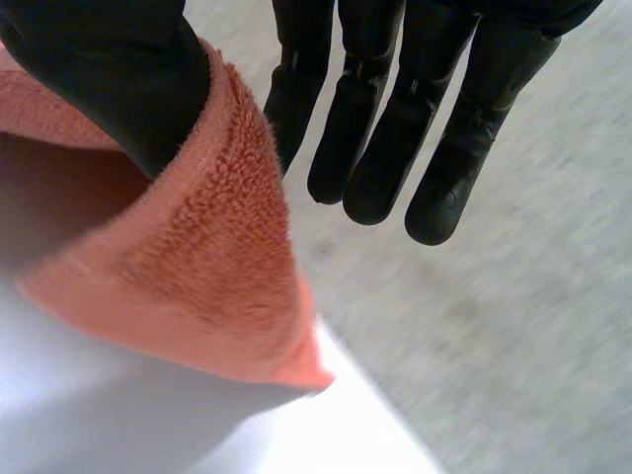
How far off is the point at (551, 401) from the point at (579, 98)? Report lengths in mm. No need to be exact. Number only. 369
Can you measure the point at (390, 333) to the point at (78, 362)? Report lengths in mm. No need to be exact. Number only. 400
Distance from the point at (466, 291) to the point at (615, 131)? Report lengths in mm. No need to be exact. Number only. 259
